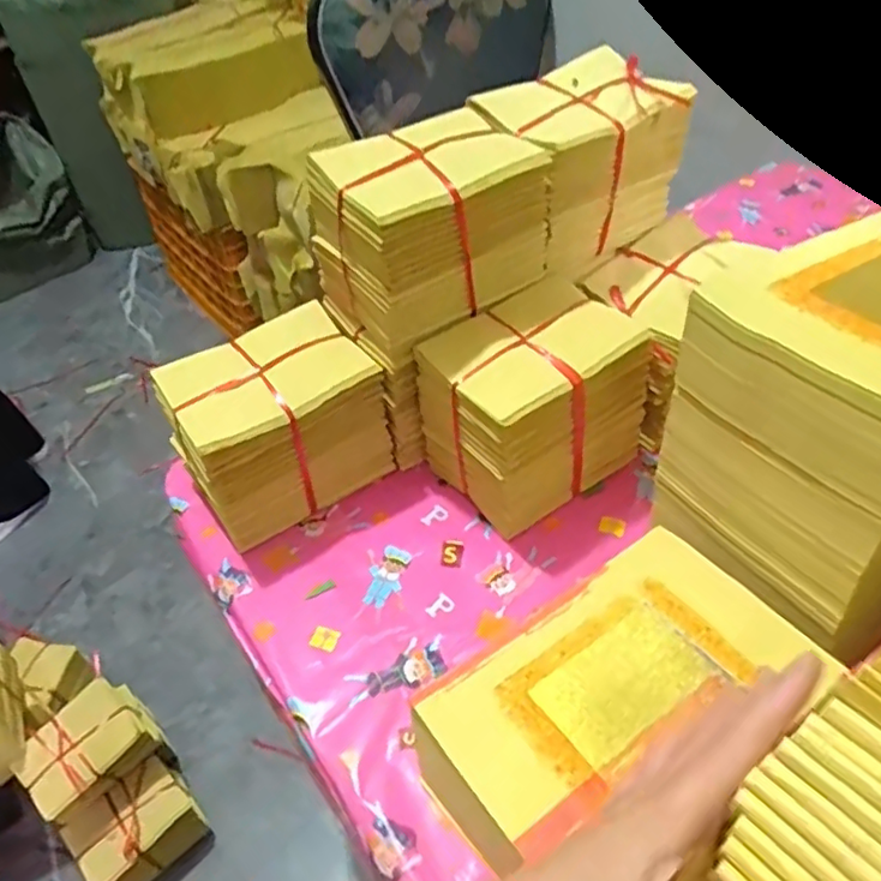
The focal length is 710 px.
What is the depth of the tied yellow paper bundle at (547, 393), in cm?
61.6
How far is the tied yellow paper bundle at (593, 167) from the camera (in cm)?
64.3
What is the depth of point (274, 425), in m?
0.573
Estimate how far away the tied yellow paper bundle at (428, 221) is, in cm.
58.3
